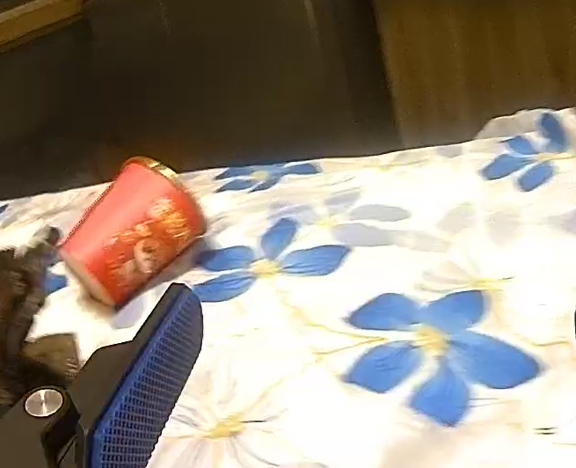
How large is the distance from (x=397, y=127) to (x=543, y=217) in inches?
25.70

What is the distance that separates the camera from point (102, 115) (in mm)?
1368

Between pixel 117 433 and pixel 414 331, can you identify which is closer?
pixel 117 433

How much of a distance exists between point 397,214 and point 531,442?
20.8cm

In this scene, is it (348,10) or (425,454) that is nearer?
(425,454)

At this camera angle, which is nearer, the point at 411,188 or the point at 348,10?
the point at 411,188

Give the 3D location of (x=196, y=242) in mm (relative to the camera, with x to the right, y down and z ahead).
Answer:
(-65, 7, 381)

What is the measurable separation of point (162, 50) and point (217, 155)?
0.24 metres

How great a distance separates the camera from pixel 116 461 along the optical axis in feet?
0.26

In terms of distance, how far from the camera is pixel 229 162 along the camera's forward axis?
3.567 ft

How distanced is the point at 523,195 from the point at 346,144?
1.817 feet

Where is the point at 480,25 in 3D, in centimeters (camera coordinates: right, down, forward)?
(28.4, -31.1, 73.3)

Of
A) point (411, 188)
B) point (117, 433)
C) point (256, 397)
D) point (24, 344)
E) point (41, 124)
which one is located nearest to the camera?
point (117, 433)

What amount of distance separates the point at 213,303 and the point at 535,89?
640 millimetres

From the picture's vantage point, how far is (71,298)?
1.165ft

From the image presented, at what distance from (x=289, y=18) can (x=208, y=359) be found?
650mm

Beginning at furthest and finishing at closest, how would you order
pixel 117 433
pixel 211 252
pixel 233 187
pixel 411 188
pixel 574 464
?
pixel 233 187 → pixel 411 188 → pixel 211 252 → pixel 574 464 → pixel 117 433

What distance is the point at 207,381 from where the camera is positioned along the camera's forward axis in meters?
0.26

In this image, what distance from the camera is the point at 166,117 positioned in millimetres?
1153

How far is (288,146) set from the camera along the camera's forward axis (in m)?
0.95

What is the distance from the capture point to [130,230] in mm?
319

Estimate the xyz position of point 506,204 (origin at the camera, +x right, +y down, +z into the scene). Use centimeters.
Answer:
(14.9, -1.8, 35.2)

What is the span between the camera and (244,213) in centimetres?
39.8
